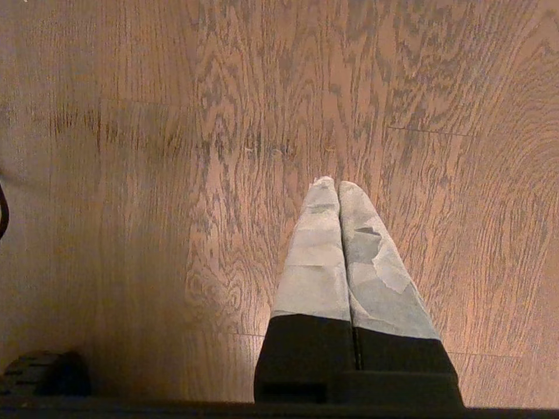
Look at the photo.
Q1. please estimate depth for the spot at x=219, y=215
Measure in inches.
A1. Approximately 20.4 in.

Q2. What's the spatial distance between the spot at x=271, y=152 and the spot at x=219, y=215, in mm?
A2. That's roughly 111 mm.

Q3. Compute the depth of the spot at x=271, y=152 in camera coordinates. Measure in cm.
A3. Its depth is about 50.1 cm.

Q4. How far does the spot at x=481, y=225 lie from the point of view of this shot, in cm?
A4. It's 50.9 cm away.

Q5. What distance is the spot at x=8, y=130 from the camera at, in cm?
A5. It's roughly 50.8 cm from the lens.

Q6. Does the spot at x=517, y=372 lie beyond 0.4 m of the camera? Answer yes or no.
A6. Yes

